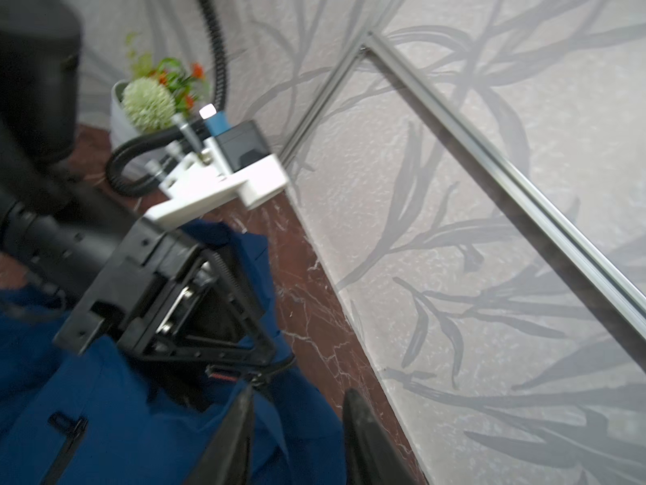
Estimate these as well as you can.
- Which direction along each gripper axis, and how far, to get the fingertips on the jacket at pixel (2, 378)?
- Go 0.249 m left, 0.112 m down and 0.101 m forward.
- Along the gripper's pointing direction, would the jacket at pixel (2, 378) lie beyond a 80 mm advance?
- yes
